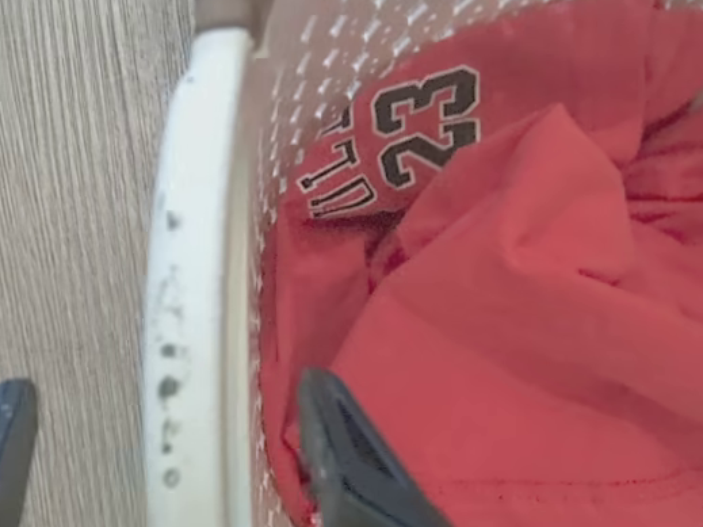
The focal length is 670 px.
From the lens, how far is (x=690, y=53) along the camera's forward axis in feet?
0.691

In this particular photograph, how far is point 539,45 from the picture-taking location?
0.198m

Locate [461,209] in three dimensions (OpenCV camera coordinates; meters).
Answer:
(0.028, -0.014, 0.189)

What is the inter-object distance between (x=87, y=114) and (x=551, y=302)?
0.570 ft

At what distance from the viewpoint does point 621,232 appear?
0.180 metres

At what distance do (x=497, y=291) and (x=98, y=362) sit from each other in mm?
142

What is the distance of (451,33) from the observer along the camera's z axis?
200mm

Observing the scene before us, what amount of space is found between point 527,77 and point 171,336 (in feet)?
0.480

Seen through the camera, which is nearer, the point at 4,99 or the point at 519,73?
the point at 519,73

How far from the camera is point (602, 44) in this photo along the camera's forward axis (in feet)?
0.647

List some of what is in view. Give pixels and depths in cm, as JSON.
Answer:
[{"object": "white handle", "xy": [191, 248], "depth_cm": 8.8}]

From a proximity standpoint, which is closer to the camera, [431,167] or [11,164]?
[431,167]

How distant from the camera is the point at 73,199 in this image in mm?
236

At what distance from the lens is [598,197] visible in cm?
18.0

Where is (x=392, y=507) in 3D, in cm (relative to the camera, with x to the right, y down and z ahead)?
(0.5, 2.9, 8.0)

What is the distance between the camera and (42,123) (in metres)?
0.237

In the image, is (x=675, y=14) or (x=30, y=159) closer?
(x=675, y=14)

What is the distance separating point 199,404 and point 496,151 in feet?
0.419
